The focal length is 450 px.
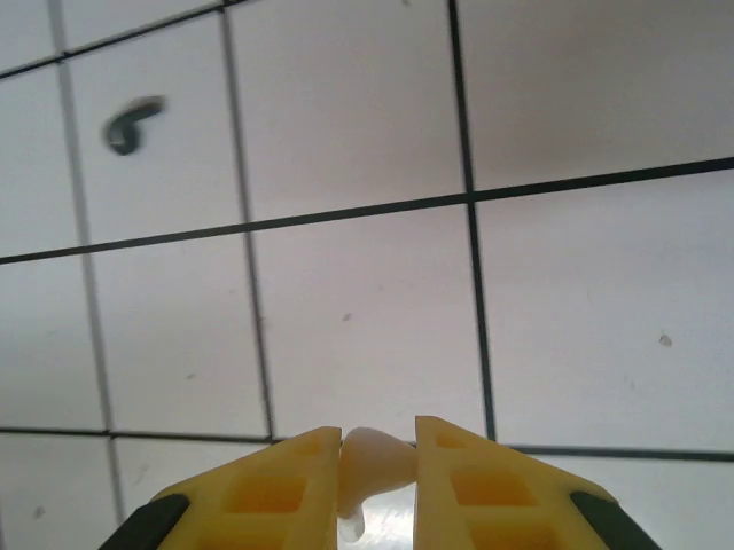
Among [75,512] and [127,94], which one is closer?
[127,94]

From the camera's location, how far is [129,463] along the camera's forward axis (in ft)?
0.786

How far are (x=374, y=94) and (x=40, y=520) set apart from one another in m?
0.303

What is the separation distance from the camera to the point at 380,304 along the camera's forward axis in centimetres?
18.9

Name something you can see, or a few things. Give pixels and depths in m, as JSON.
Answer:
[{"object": "white comma-shaped earbud", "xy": [369, 461], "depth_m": 0.095}]

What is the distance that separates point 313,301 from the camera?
0.651 ft

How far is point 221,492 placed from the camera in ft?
0.212

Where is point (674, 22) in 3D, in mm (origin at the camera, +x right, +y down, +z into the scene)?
(103, -86, 150)

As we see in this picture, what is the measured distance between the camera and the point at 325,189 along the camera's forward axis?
0.193 meters

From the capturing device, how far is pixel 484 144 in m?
0.171

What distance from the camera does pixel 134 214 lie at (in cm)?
22.5

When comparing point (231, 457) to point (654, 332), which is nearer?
point (654, 332)

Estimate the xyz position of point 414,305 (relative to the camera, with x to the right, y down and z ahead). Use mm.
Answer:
(19, 10, 185)

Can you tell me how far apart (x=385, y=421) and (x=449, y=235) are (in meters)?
0.082

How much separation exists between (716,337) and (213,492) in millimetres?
167

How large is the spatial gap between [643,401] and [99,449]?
26.5cm

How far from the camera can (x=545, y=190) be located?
16.6 centimetres

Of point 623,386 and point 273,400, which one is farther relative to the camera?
point 273,400
